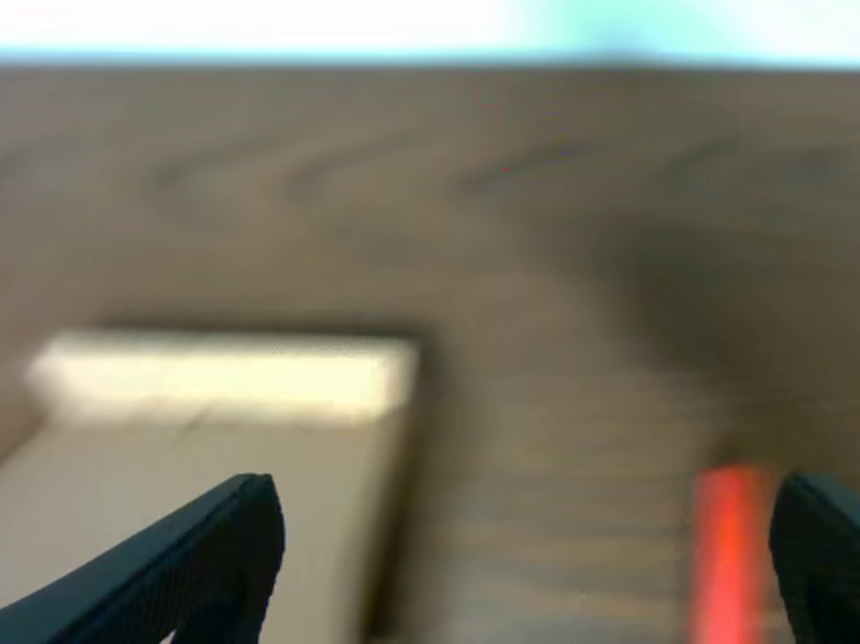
The sideways and vertical offset from the gripper's axis to the red highlighter at (x=729, y=533) is 9.7 cm right and 16.1 cm down.
Measured along the approach axis, the fingertips are short of the red highlighter at (x=729, y=533) by 15.5 cm.
